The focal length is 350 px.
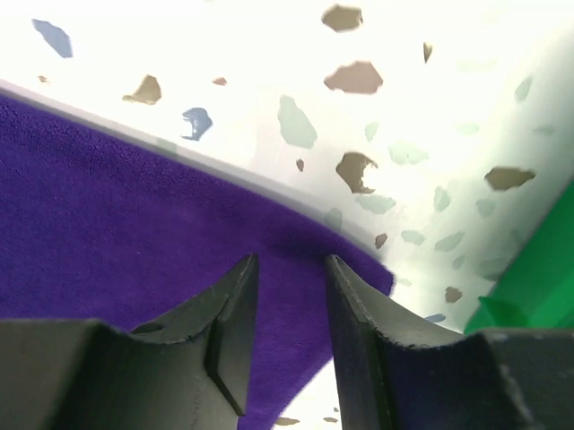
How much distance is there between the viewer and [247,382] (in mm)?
117

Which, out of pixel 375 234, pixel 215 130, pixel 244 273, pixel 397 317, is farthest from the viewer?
pixel 375 234

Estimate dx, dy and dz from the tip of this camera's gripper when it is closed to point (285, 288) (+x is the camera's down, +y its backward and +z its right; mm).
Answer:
(16, -29, -3)

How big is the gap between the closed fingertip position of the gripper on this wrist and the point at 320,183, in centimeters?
3.6

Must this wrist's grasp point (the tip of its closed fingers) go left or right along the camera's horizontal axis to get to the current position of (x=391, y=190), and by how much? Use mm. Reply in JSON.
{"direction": "right", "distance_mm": 43}

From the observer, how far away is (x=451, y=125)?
13.7cm

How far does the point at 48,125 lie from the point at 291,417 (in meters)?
0.223

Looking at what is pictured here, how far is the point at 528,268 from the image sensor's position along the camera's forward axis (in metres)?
0.155

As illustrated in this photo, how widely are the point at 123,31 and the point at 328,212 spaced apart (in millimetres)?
106

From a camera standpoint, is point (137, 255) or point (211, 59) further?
point (137, 255)

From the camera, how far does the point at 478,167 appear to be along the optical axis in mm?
144

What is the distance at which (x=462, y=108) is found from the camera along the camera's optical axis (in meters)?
0.133

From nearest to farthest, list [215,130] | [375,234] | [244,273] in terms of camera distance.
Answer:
[244,273]
[215,130]
[375,234]

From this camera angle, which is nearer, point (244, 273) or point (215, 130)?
point (244, 273)

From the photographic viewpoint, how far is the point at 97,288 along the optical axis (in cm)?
18.7

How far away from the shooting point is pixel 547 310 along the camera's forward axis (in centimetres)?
13.6

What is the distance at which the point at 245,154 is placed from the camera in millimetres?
147

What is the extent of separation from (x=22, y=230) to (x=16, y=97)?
0.065 meters

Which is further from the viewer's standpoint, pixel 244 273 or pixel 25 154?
pixel 25 154

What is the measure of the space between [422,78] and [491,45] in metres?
0.024

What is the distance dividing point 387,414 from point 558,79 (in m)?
0.133

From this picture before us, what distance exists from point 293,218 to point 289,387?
11.8 cm

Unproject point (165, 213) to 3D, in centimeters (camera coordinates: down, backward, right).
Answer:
(-0.3, -16.2, -5.9)

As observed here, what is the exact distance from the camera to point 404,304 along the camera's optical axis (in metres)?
0.184

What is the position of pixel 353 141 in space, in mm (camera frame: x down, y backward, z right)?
(-32, -142, 24)

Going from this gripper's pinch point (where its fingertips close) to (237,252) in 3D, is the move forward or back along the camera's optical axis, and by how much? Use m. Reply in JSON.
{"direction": "forward", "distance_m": 0.020}

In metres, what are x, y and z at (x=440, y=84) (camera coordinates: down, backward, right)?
(-0.050, -0.129, 0.054)
